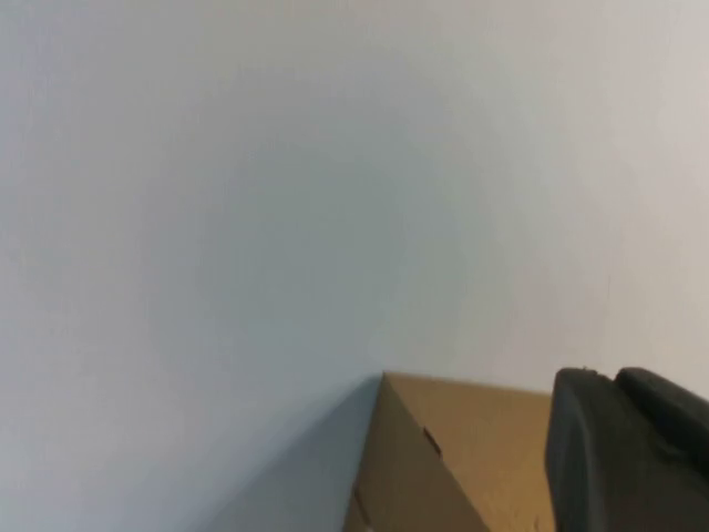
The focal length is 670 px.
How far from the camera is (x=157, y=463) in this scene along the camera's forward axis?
0.637 m

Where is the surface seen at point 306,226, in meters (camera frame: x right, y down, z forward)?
(-0.045, -0.041, 0.595)

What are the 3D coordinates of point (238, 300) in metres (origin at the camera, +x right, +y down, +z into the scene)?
(-0.106, 0.025, 0.603)

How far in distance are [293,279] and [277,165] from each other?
0.342 ft

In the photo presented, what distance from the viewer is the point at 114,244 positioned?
22.18 inches

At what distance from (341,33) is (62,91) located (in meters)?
0.222

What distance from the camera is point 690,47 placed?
0.624 metres

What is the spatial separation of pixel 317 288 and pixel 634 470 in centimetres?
53.8

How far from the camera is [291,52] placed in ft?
1.792

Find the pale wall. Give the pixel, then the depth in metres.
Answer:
(278, 200), 0.582 metres

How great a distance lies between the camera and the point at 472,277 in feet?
2.130

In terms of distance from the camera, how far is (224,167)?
563 mm

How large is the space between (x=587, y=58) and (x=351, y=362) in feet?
1.155

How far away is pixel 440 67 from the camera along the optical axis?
1.895 feet

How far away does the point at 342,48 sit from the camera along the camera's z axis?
0.554 m
